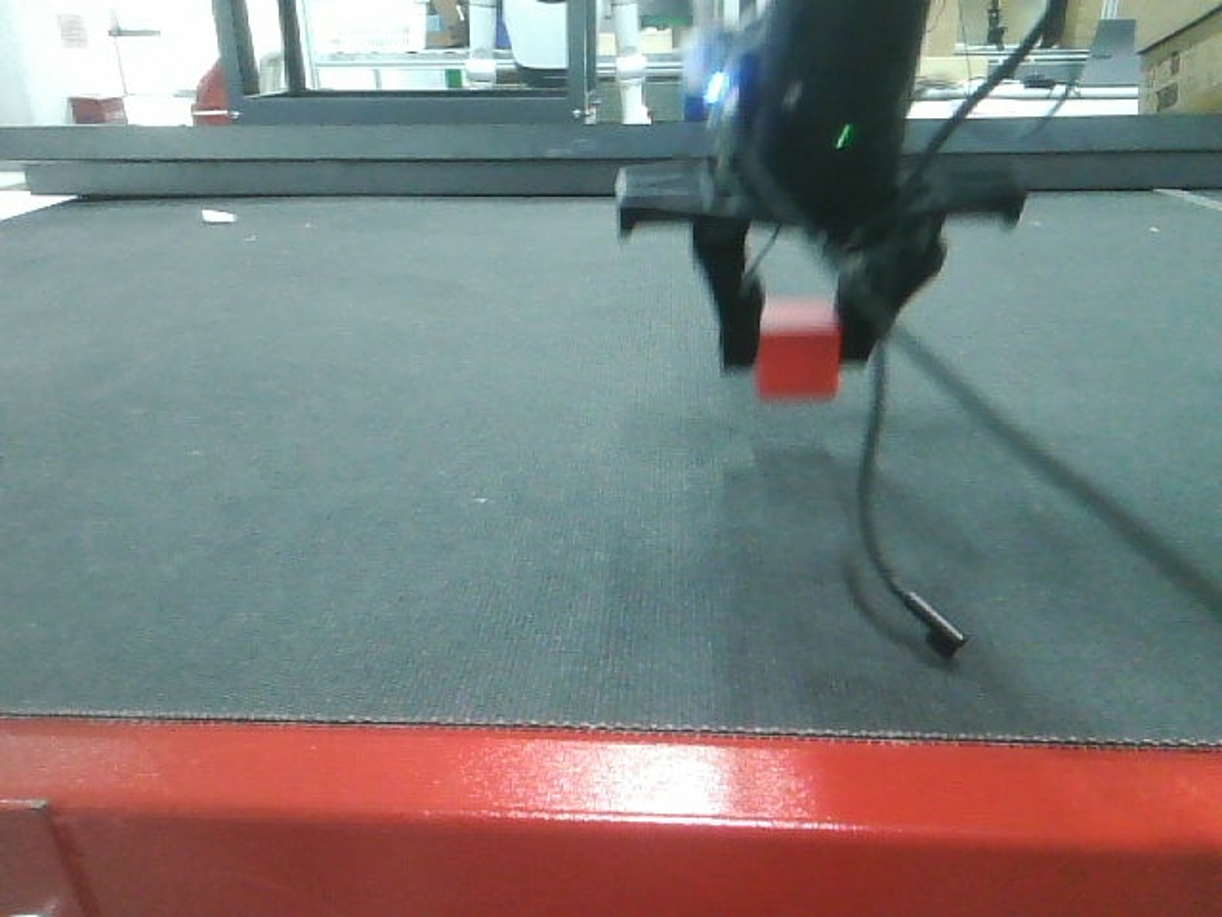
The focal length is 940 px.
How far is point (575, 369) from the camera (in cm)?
56.5
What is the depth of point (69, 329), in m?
0.647
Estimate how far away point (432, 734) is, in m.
0.274
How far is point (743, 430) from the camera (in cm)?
46.9
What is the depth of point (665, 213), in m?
0.378
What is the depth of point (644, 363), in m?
0.575
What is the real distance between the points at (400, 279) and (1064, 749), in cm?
63.5
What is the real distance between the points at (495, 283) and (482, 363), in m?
0.192
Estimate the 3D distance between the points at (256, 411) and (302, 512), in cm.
12.8
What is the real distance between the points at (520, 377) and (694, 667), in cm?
29.5
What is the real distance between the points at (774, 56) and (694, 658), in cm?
20.8
